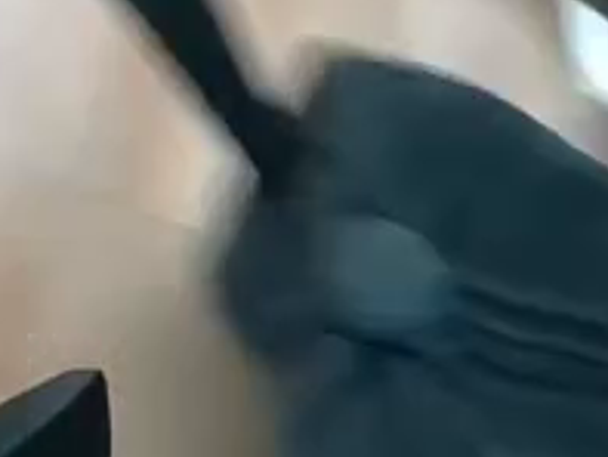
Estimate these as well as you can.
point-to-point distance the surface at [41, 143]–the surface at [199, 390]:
7.8 centimeters
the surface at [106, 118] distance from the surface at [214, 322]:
6.8 centimeters
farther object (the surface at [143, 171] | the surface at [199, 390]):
the surface at [143, 171]
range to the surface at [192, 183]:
28.2 centimeters
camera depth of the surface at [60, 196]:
25.5 centimeters
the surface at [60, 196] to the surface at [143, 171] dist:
2.8 centimeters
